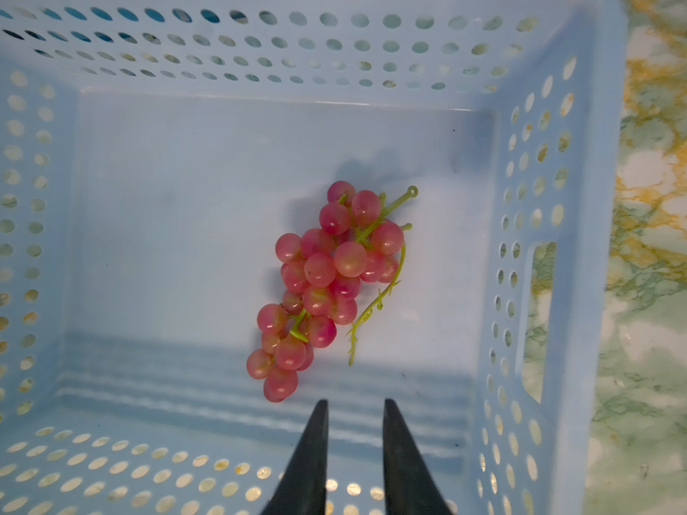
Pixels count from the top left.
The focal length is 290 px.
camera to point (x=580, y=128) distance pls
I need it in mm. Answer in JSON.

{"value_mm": 112}

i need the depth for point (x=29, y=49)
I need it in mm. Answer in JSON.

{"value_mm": 187}

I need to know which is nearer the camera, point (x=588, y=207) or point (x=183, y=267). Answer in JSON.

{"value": "point (x=588, y=207)"}

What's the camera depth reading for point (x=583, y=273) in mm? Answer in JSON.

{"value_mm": 110}

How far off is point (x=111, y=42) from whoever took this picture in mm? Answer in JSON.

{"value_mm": 171}

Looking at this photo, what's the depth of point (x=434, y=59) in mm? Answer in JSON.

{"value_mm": 152}

